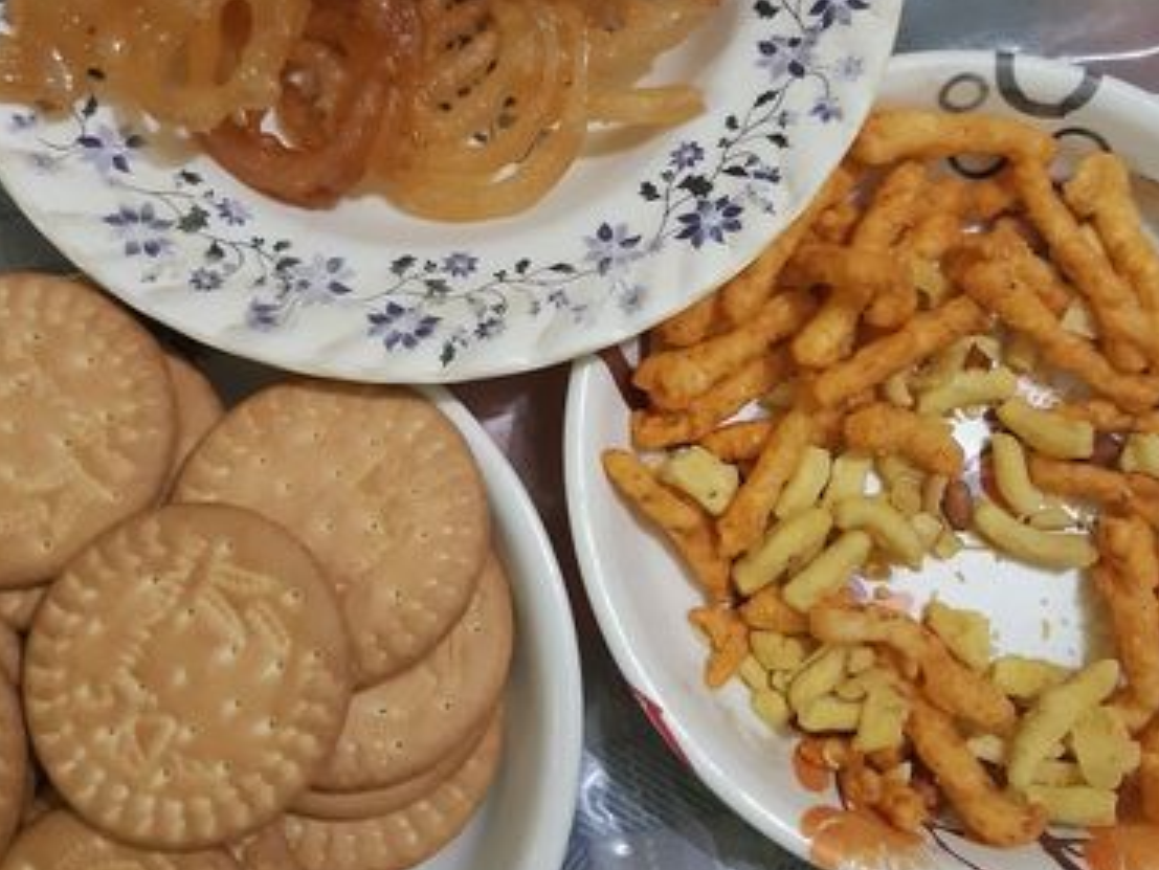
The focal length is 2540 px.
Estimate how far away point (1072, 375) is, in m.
0.532
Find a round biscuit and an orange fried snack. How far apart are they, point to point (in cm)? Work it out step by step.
Round biscuit: pixel (186, 676), depth ≈ 47.3 cm
Orange fried snack: pixel (1135, 607), depth ≈ 50.2 cm
Gap across the image ≈ 18.4 cm
Depth gap = 50.2 - 47.3 = 2.9 cm
Distance = √(gap across the image² + depth gap²) = √(18.4² + 2.9²) = 18.6 cm
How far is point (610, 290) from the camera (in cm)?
48.9
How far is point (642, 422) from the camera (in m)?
0.515
